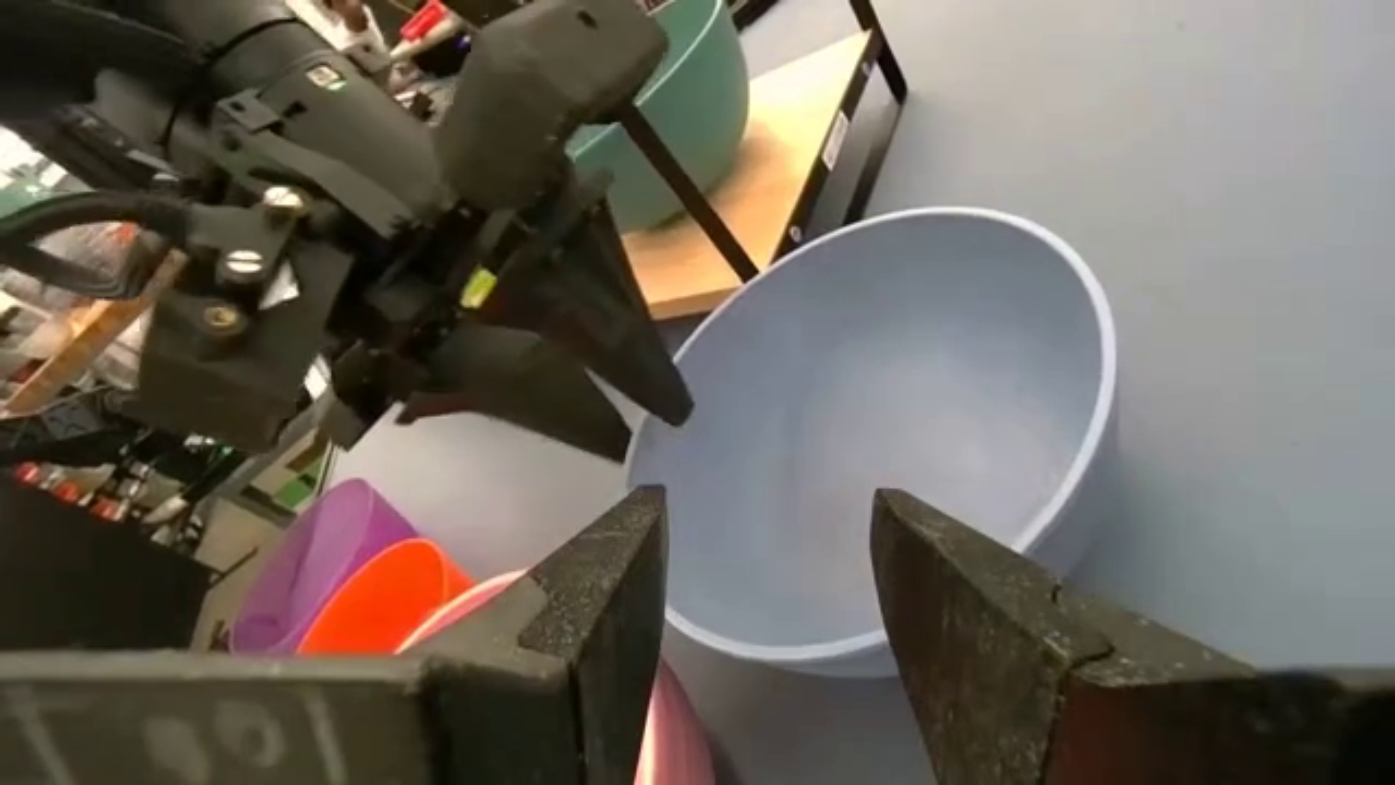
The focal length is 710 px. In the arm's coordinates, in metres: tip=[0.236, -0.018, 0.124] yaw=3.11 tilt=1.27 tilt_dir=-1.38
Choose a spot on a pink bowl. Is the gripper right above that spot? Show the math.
Pink bowl: at (676, 749)
Where the gripper would land: (1035, 772)
Offset right in the picture ~ -0.089 m
Offset up in the picture ~ 0.015 m
Picture right, in the arm's axes = (cos(yaw), sin(yaw)) = (cos(3.11), sin(3.11)) = (-1.000, 0.032)
Picture up, in the arm's axes = (-sin(yaw), cos(yaw)) = (-0.032, -1.000)
Move = offset right * picture right + offset up * picture up = -0.089 * (-1.000, 0.032) + 0.015 * (-0.032, -1.000) = (0.089, -0.018) m
New position = tip + move = (0.236, -0.018) + (0.089, -0.018) = (0.325, -0.036) m
Distance to move = sqrt(0.089**2 + (-0.018)**2) = 0.091 m
Lined up (within 0.02 m)? 0.091 >= 0.02, so no
